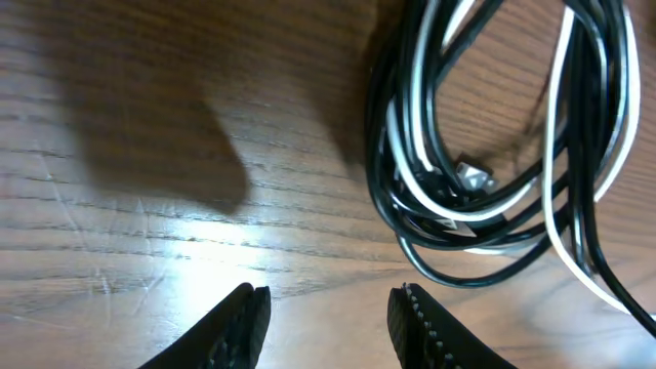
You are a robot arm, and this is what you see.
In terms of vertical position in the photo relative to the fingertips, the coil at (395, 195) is further up.
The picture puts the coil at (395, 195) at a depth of 0.117 meters.
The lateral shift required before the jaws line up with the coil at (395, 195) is 0.023 meters to the right.
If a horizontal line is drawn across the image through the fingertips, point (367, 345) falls below it.
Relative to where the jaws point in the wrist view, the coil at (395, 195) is 0.018 meters up.
